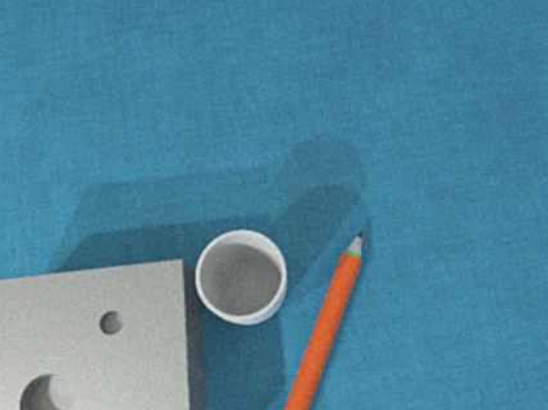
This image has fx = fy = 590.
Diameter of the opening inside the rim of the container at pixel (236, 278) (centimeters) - 4 centimetres
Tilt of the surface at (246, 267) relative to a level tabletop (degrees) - 1 degree
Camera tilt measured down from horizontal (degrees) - 73 degrees
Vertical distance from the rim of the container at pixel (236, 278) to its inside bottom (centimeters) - 5 centimetres
